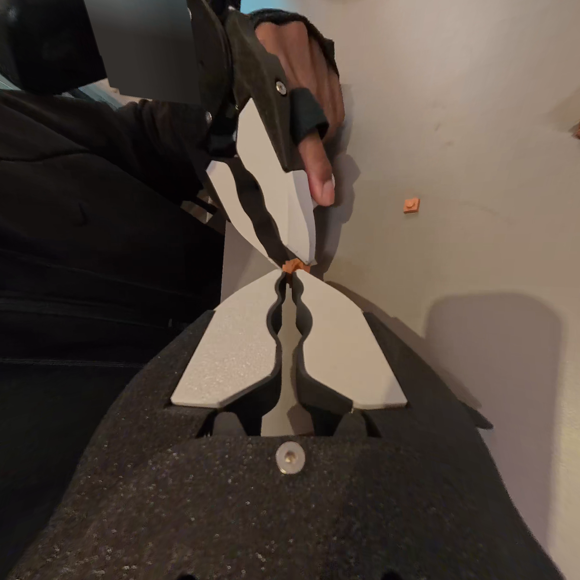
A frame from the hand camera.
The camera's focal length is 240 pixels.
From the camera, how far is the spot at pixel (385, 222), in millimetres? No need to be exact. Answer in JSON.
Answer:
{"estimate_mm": 160}
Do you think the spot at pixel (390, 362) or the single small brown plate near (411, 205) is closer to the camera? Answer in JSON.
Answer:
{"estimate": "spot at pixel (390, 362)"}
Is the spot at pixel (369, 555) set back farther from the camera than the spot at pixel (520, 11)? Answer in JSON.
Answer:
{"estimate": false}
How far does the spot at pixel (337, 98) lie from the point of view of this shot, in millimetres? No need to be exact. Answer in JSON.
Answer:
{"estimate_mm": 179}
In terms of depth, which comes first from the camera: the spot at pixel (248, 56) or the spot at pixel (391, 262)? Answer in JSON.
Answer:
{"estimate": "spot at pixel (248, 56)"}
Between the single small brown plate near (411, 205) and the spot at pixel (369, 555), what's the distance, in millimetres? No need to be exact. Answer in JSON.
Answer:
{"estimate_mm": 154}
